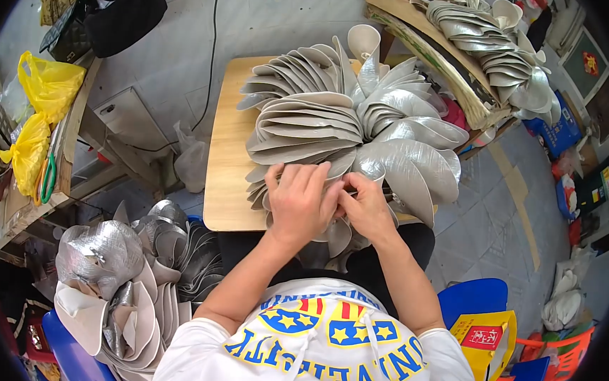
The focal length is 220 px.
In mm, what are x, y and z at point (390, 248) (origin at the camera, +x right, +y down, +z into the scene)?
(119, 81, 281)

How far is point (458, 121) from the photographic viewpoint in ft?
3.13

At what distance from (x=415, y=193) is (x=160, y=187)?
3.352ft

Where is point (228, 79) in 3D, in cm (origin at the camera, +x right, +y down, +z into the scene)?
(-23.7, -34.4, 58.6)

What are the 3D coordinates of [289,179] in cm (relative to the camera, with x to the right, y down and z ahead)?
(-2.0, -1.5, 29.1)

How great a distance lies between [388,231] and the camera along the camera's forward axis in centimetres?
27.9

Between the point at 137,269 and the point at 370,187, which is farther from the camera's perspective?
the point at 137,269

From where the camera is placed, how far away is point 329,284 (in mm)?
355

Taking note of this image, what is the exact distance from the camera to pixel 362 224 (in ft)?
0.96

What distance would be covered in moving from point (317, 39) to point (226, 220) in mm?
762

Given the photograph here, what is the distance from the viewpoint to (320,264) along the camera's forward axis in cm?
89.2

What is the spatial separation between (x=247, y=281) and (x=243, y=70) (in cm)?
59.3

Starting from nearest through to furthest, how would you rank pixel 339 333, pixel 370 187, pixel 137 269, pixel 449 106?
pixel 339 333, pixel 370 187, pixel 137 269, pixel 449 106

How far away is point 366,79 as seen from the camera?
464 mm

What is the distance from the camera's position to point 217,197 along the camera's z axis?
18.49 inches

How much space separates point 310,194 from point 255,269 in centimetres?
13.4

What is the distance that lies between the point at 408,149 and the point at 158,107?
2.872ft

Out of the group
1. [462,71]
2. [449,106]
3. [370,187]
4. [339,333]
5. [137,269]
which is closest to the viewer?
[339,333]

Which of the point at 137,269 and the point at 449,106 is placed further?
the point at 449,106

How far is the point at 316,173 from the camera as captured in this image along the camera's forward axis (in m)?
0.29

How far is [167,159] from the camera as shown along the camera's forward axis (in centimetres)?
89.2

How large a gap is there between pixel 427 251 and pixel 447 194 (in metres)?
0.28
